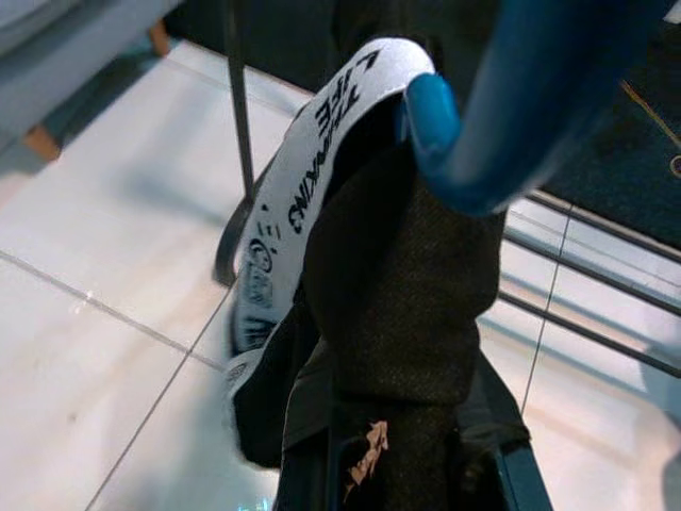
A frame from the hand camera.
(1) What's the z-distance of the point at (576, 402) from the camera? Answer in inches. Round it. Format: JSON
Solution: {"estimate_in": 28}
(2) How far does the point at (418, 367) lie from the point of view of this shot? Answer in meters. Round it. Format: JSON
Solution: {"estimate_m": 0.06}
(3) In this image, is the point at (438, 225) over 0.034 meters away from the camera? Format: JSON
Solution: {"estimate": true}
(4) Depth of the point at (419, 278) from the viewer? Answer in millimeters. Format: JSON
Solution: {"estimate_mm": 64}
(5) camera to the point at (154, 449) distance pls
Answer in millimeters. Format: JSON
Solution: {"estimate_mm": 615}
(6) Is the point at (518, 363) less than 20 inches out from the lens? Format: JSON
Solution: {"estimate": false}
